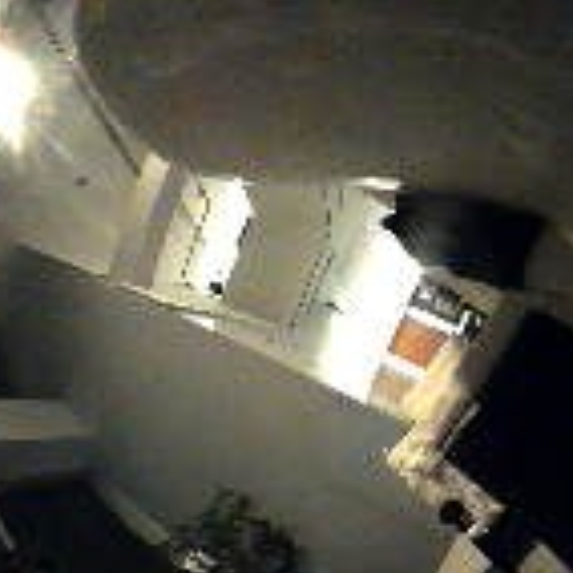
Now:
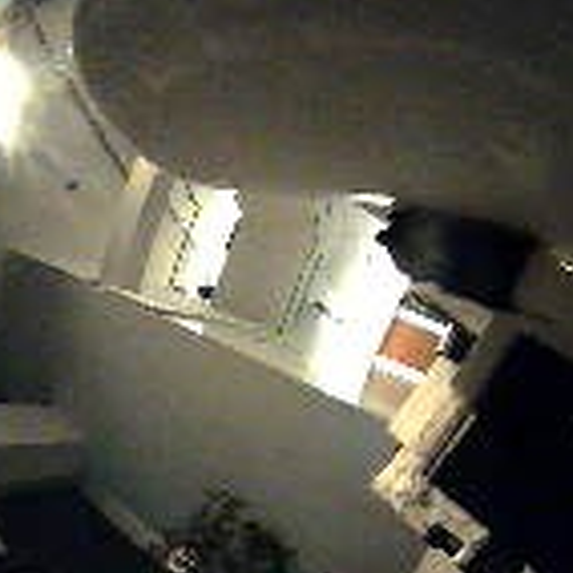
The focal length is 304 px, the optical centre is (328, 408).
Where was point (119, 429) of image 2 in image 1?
[129, 426]
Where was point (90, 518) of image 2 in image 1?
[99, 514]
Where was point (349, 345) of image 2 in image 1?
[359, 343]
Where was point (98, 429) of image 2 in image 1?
[108, 426]
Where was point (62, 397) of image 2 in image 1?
[72, 392]
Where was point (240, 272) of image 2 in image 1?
[251, 269]
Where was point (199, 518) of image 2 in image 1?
[210, 515]
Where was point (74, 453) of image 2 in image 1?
[84, 450]
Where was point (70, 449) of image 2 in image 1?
[80, 446]
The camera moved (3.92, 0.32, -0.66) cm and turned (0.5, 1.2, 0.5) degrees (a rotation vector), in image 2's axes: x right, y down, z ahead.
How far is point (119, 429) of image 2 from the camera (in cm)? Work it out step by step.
Match in image 1: (129, 426)
Lens distortion: too large to triangulate
Depth ≈ 214.6 cm
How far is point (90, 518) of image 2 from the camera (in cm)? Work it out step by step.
Match in image 1: (99, 514)
Lens distortion: too large to triangulate
Depth ≈ 215.6 cm
